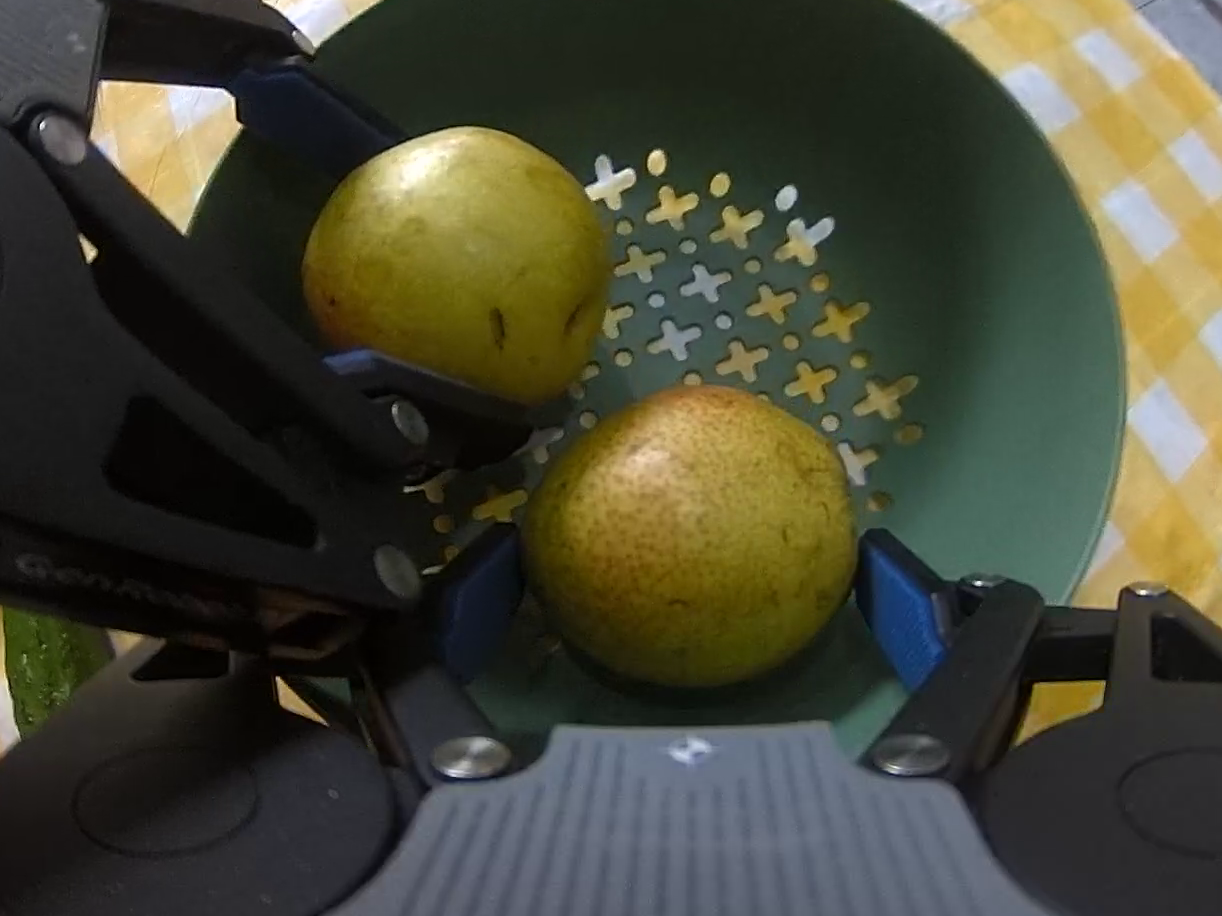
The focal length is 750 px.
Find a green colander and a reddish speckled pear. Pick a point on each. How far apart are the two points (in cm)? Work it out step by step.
Green colander: pixel (1004, 169), depth ~ 16.2 cm
Reddish speckled pear: pixel (690, 535), depth ~ 11.7 cm
Difference across the image ~ 10.4 cm
Depth difference = 16.2 - 11.7 = 4.5 cm
Distance = sqrt(difference across the image**2 + depth difference**2) = sqrt(10.4**2 + 4.5**2) = 11.3 cm
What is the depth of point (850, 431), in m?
0.209
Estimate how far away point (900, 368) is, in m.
0.208
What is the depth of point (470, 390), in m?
0.128
